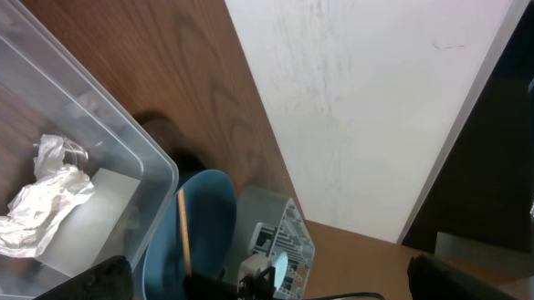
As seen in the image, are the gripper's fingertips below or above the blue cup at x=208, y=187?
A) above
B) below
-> B
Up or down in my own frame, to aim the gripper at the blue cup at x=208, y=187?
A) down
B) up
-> A
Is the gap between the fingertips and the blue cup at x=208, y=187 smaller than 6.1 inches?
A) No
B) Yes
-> A
